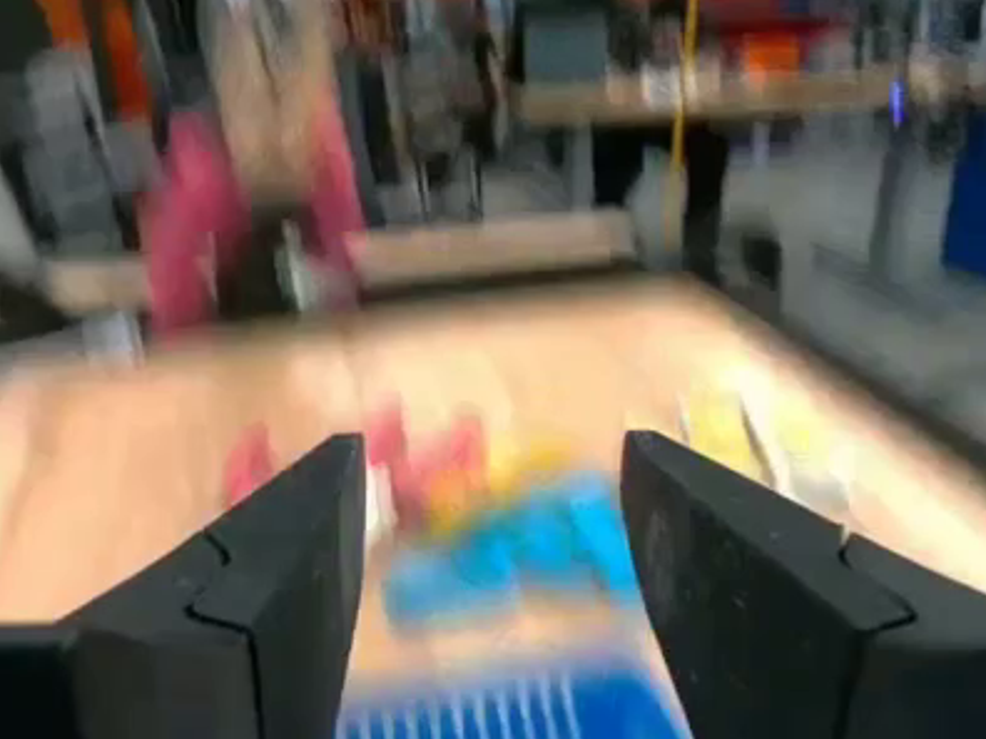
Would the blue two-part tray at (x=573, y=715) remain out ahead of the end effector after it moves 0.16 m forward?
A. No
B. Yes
A.
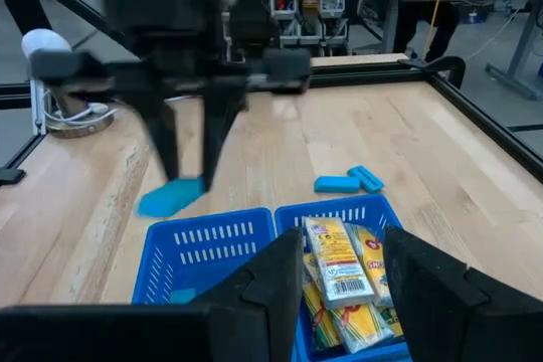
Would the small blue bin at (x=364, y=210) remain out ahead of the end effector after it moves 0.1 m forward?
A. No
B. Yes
B.
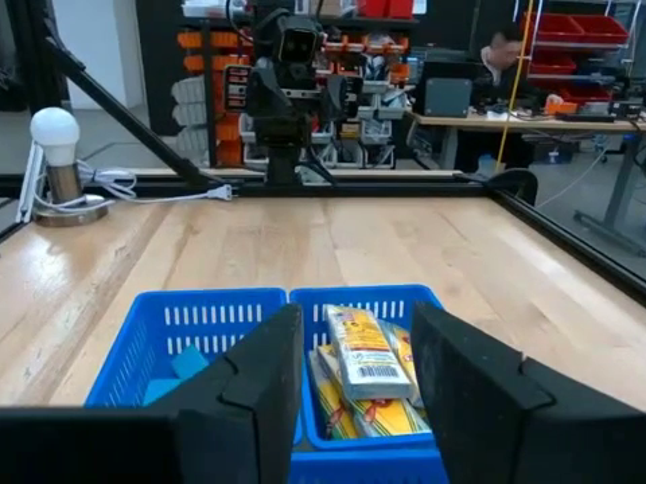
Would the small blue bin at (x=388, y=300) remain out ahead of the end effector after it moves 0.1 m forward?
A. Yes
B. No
A.
